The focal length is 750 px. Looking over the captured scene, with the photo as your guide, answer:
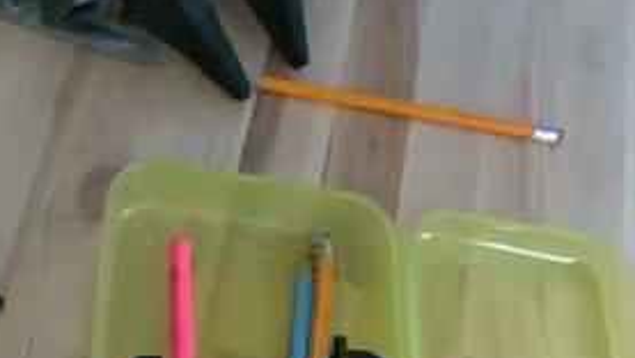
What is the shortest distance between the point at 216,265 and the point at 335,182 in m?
0.084

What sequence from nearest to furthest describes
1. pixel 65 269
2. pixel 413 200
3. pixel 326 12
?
1. pixel 65 269
2. pixel 413 200
3. pixel 326 12

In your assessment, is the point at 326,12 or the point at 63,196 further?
the point at 326,12

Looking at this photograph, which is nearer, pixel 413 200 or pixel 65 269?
pixel 65 269

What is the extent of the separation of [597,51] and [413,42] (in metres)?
0.125

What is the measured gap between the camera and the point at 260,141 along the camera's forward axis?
1.292ft

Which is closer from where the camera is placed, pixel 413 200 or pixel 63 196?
pixel 63 196

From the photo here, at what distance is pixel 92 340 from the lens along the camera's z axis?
31.4 centimetres

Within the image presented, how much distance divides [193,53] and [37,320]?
0.526ft

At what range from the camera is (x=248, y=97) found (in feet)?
1.310

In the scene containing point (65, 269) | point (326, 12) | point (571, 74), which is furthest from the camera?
point (571, 74)

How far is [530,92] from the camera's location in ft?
1.555

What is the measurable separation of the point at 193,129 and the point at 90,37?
7.2 centimetres

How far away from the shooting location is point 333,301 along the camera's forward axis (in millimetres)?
366

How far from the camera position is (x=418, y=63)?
0.455 meters

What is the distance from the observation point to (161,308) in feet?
1.094

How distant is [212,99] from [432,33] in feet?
0.485

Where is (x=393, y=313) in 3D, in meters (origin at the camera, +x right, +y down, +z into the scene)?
(0.033, 0.062, 0.346)

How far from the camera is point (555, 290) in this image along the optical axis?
41.7cm

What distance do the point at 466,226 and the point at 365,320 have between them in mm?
83

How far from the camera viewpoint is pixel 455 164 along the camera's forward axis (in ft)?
1.416

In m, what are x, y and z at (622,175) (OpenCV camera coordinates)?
(0.172, 0.000, 0.469)

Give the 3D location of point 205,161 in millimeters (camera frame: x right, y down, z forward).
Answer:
(-58, -9, 376)
